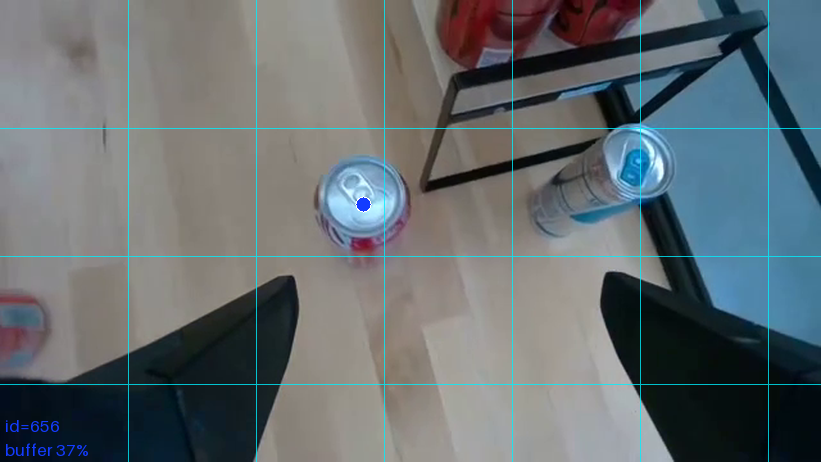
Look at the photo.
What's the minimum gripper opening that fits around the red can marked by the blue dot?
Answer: 6.0 centimeters
